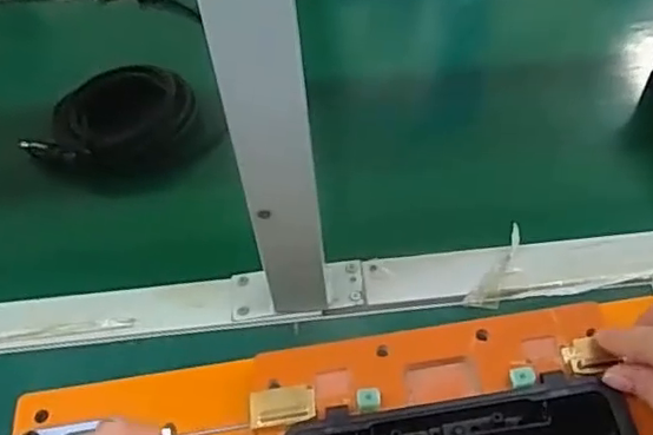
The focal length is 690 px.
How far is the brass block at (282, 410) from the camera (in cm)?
35.1
